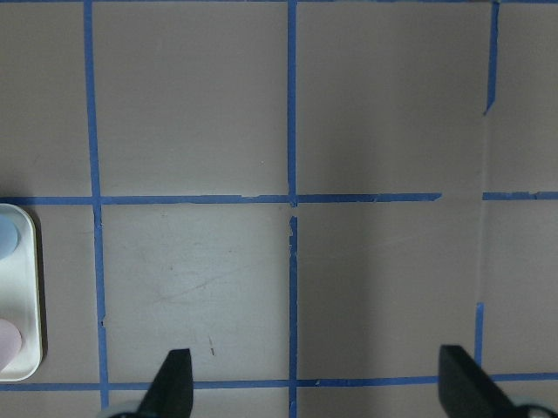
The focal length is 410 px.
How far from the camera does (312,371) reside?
528 mm

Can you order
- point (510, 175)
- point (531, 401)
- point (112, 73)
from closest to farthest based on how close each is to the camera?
point (112, 73)
point (510, 175)
point (531, 401)

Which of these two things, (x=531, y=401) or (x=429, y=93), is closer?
(x=429, y=93)

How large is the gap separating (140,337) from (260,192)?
23.9cm

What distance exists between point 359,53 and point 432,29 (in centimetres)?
9.1

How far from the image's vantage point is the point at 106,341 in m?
0.515

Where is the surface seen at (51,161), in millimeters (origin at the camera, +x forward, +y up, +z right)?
(486, 56, -280)

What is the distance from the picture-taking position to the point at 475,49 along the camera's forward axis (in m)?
0.485

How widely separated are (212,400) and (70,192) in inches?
12.48

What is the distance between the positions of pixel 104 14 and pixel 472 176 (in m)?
0.478

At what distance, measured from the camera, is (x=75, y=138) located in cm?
48.3

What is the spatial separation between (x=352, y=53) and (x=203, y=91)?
0.182 meters

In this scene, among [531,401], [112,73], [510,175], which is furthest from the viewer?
[531,401]

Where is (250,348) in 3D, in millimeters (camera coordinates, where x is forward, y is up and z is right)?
(522, -180, -45)

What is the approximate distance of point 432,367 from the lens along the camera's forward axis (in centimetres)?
53.3

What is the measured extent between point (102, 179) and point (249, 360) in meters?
0.290

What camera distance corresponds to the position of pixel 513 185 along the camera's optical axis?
50.8 centimetres

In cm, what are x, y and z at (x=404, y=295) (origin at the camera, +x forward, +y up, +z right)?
(52.0, -11.2, 15.1)

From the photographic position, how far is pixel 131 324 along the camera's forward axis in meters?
0.513

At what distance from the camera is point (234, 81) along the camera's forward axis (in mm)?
481

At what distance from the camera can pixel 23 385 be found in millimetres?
516

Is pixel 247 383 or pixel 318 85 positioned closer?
pixel 318 85

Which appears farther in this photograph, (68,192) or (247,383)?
(247,383)
